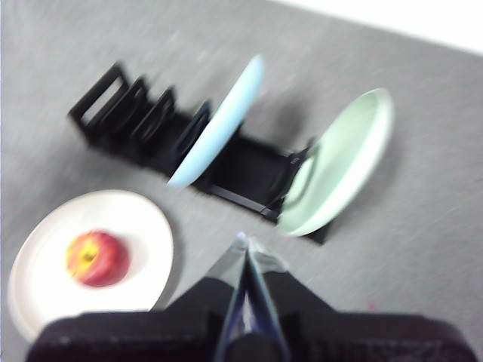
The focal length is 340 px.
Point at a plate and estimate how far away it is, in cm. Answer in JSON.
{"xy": [143, 234], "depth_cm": 47.7}
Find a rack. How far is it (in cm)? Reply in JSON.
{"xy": [152, 124], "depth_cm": 50.8}
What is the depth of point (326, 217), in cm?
34.9
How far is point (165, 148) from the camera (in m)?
0.545
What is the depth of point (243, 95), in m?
0.368
